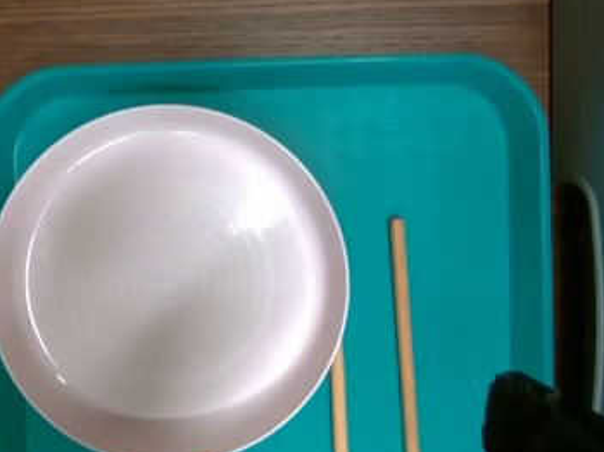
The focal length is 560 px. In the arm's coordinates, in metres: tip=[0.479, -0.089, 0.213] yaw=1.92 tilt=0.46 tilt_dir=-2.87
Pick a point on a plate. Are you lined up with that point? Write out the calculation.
Plate: pixel (168, 276)
Spot straight below the gripper: (204, 256)
Gap right in the image ~ -0.019 m
Gap up in the image ~ -0.012 m
Image right, in the arm's axes = (cos(yaw), sin(yaw)) = (cos(1.92), sin(1.92)) = (-0.342, 0.940)
Image up, in the arm's axes = (-sin(yaw), cos(yaw)) = (-0.940, -0.342)
Move = gap right * image right + gap up * image up = -0.019 * (-0.342, 0.940) + (-0.012) * (-0.940, -0.342) = (0.018, -0.014) m
Target = tip + move = (0.479, -0.089) + (0.018, -0.014) = (0.497, -0.103) m
Distance to move = sqrt(0.018**2 + (-0.014)**2) = 0.023 m
Lined up (within 0.02 m)? 0.023 >= 0.02, so no
